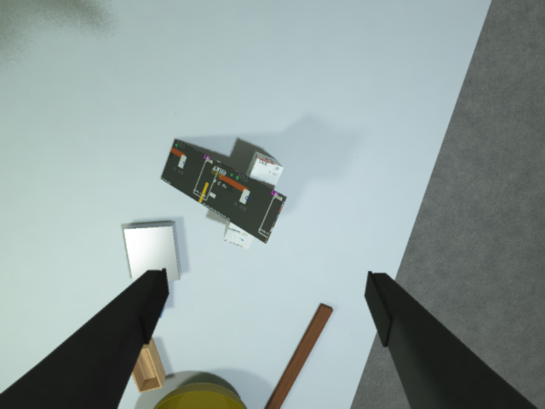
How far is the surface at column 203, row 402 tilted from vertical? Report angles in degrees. 90
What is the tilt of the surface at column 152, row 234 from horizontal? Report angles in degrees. 0
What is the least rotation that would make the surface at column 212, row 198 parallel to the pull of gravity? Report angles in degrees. 54
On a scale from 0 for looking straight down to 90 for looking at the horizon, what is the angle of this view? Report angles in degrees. 15
